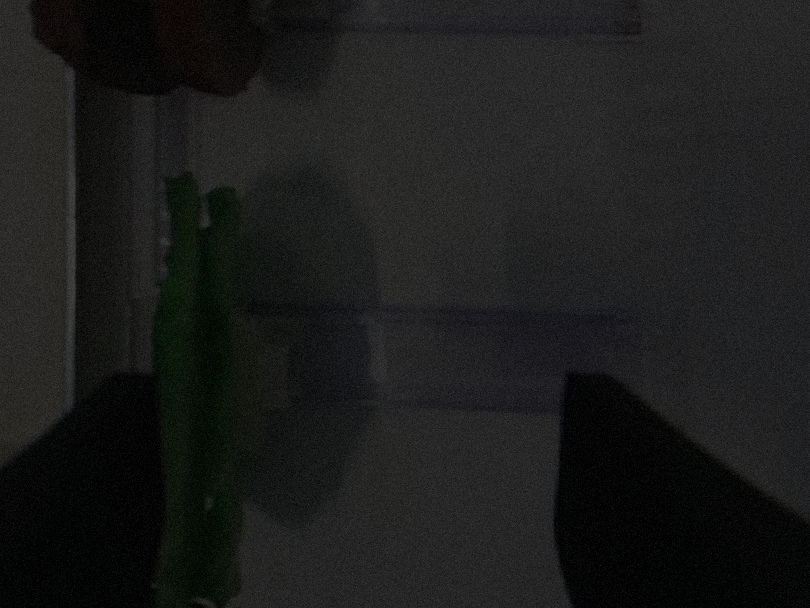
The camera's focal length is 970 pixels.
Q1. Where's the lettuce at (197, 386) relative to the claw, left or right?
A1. left

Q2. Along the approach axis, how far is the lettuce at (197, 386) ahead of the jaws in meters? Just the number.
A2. 0.104

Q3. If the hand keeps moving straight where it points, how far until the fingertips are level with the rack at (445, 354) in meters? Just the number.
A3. 0.186

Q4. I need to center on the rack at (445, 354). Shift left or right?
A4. right

